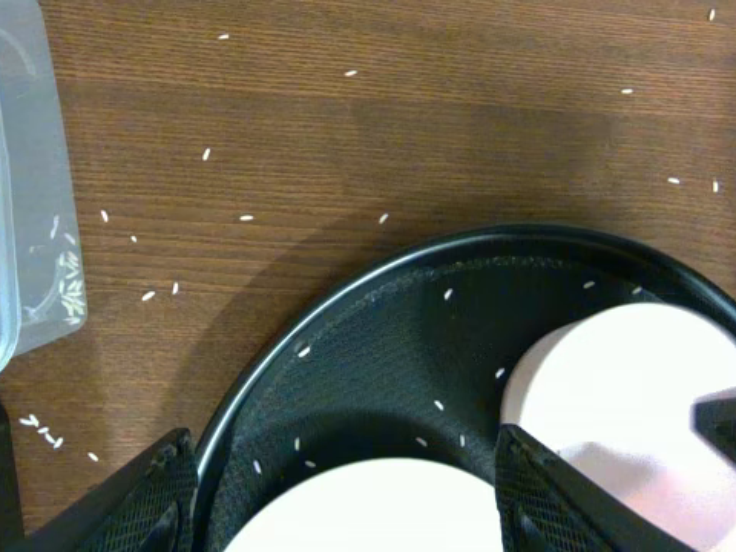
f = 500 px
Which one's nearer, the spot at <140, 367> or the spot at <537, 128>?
Comparing how far the spot at <140, 367> and the spot at <537, 128> are from the camera, the nearer is the spot at <140, 367>.
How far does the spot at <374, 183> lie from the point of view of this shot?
The spot at <374, 183> is at a depth of 26.5 centimeters.
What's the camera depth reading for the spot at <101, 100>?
The spot at <101, 100> appears at a camera distance of 24.1 centimeters.
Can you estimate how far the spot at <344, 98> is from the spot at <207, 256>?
Between the spot at <207, 256> and the spot at <344, 98>, the distance is 11.0 centimeters.
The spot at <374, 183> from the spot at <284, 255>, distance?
The spot at <374, 183> and the spot at <284, 255> are 6.1 centimeters apart.
